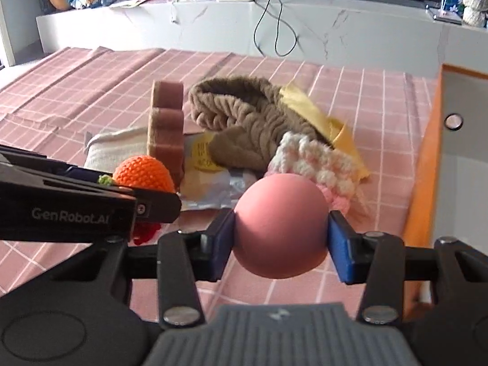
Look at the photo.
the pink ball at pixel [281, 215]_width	3.5cm.
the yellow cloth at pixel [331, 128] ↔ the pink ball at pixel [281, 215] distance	26.3cm.
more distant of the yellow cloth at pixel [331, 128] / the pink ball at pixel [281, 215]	The yellow cloth.
